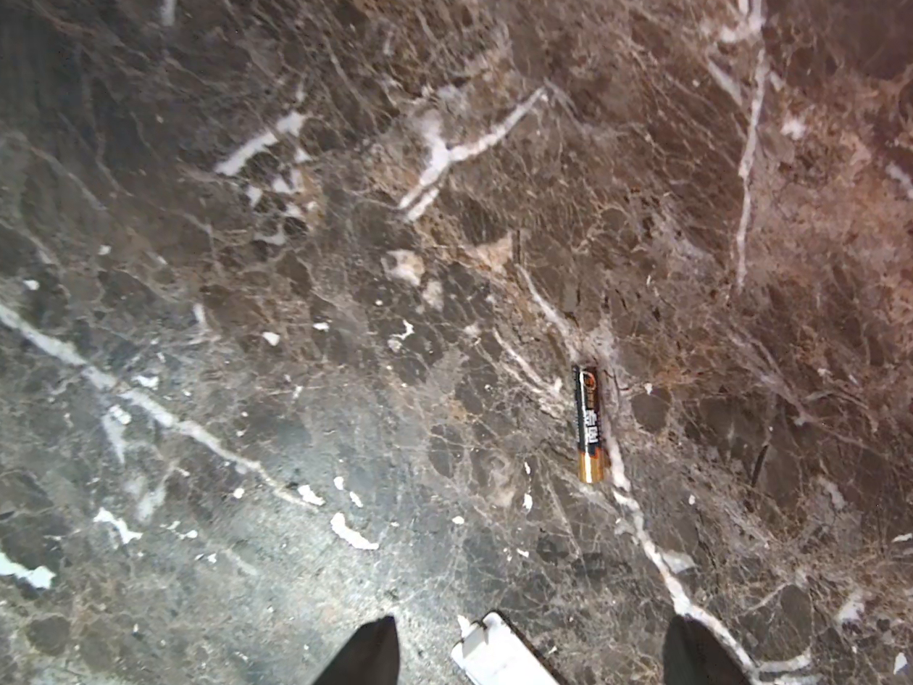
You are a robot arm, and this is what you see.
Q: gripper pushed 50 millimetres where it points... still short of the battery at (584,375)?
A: Yep.
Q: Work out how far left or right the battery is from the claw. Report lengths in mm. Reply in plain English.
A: 25 millimetres to the right, approximately.
